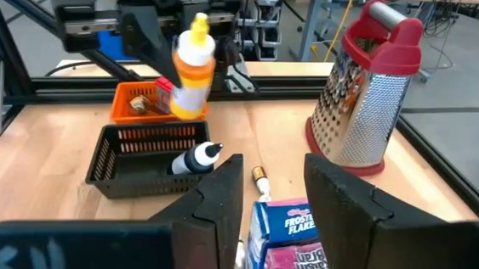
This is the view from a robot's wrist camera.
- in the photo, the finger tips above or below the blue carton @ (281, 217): above
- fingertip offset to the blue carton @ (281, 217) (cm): right 1.9; down 10.3; forward 9.0
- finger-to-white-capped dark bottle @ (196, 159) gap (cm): 24.3
